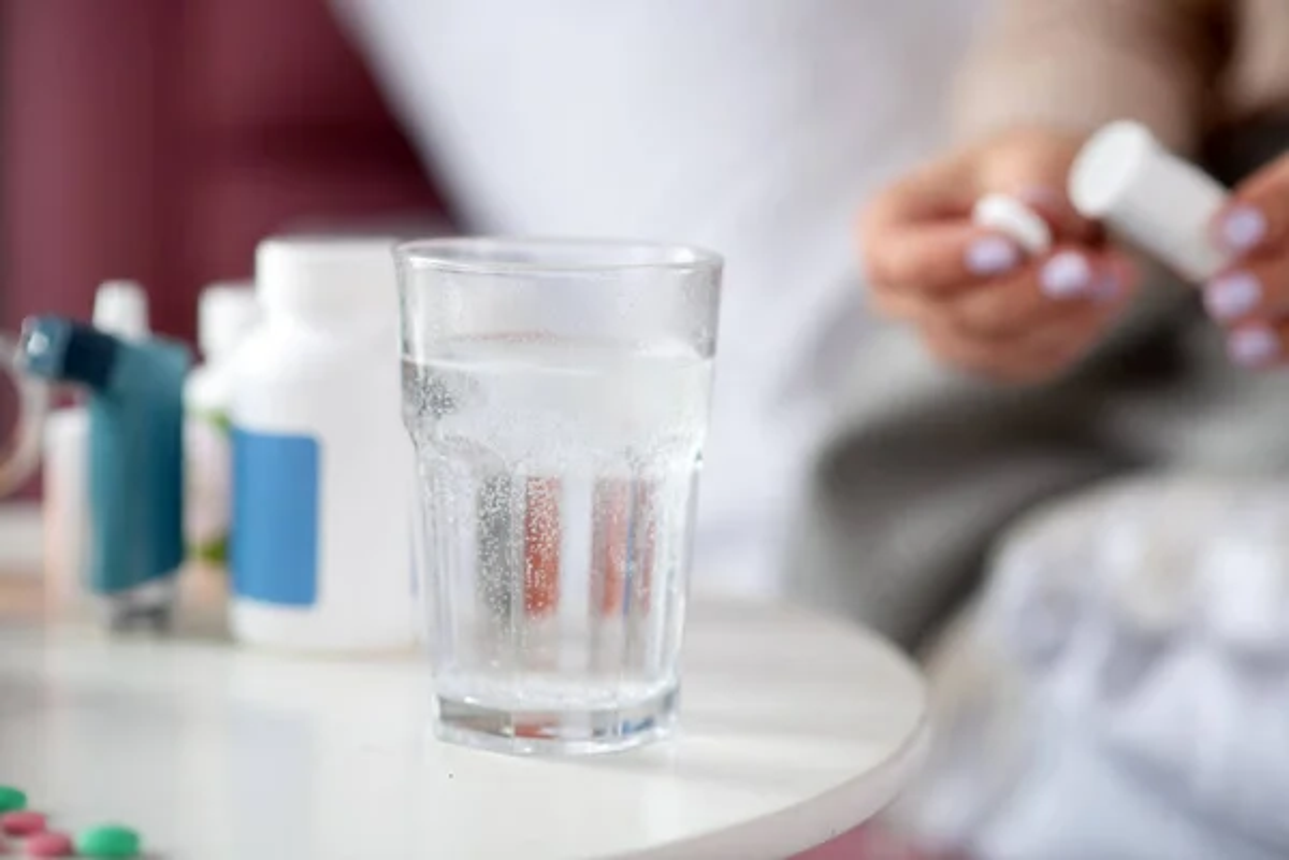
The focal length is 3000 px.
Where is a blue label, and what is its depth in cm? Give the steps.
Position in the image: (273, 517)
Edges: (269, 433), (278, 603)
Size in pixels = sqrt((278 - 269)**2 + (603 - 433)**2) = 170 px
Real size ~ 4.7 cm
Distance from the camera = focal length * real size / size in pixels = 3000 * 4.7 / 170 = 82.9 cm
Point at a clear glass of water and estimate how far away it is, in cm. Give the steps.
Position in the image: (555, 480)
Edges: (555, 244), (555, 751)
Size in pixels = 751 - 244 = 507 px
Real size ~ 12.5 cm
Distance from the camera = focal length * real size / size in pixels = 3000 * 12.5 / 507 = 74.0 cm
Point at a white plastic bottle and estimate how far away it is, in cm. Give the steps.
Position in the image: (321, 452)
Edges: (321, 237), (321, 650)
Size in pixels = 650 - 237 = 413 px
Real size ~ 11.3 cm
Distance from the camera = focal length * real size / size in pixels = 3000 * 11.3 / 413 = 82.1 cm
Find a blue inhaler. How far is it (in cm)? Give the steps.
Position in the image: (125, 456)
Edges: (97, 330), (157, 624)
Size in pixels = sqrt((157 - 97)**2 + (624 - 330)**2) = 300 px
Real size ~ 8.6 cm
Distance from the camera = focal length * real size / size in pixels = 3000 * 8.6 / 300 = 86.0 cm
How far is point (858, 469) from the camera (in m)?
1.20
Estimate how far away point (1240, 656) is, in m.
0.97
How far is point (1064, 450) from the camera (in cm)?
119.7
